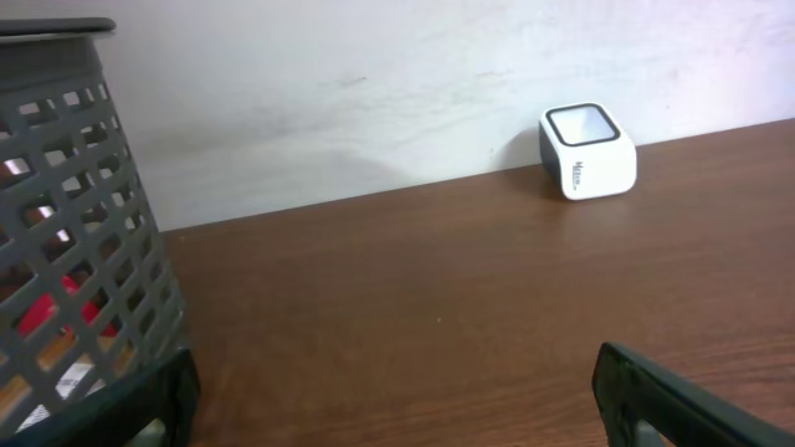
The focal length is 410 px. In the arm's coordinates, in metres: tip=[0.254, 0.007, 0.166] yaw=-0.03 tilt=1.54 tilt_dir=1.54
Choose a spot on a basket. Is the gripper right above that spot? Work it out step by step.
Basket: at (87, 186)
Spot straight below the gripper: below the picture
Gap right in the picture ≈ -0.205 m
Gap up in the picture ≈ 0.175 m
Picture right, in the arm's axes = (cos(yaw), sin(yaw)) = (cos(-0.03), sin(-0.03)) = (1.000, -0.030)
Picture up, in the arm's axes = (-sin(yaw), cos(yaw)) = (0.030, 1.000)
Move = gap right · picture right + gap up · picture up = -0.205 · (1.000, -0.030) + 0.175 · (0.030, 1.000) = (-0.200, 0.181) m
Target = tip + move = (0.254, 0.007) + (-0.200, 0.181) = (0.054, 0.188) m
Length of the move = √((-0.200)² + 0.181²) = 0.270 m
Lined up (within 0.02 m)? 0.270 ≥ 0.02, so no
